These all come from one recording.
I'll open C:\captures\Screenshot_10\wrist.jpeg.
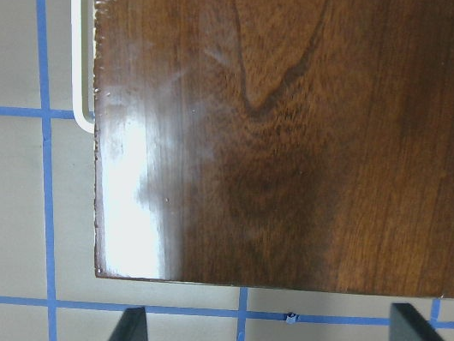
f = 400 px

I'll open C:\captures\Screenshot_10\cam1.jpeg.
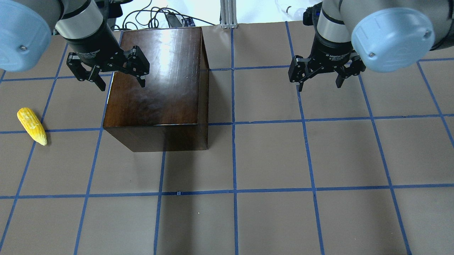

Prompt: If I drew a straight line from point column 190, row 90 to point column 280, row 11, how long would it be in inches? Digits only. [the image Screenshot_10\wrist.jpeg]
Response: 2.7

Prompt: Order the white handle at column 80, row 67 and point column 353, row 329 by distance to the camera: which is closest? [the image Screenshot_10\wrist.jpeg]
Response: white handle at column 80, row 67

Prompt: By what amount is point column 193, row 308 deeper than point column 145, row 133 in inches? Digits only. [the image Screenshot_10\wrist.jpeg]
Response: 10.9

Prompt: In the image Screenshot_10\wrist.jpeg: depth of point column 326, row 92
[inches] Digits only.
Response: 9.3

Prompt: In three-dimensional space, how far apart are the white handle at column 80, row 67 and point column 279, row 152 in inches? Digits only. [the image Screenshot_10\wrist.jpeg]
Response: 6.3

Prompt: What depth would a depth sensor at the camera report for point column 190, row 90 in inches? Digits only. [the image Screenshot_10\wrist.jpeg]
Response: 9.4

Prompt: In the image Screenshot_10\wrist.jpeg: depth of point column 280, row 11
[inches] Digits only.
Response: 9.0

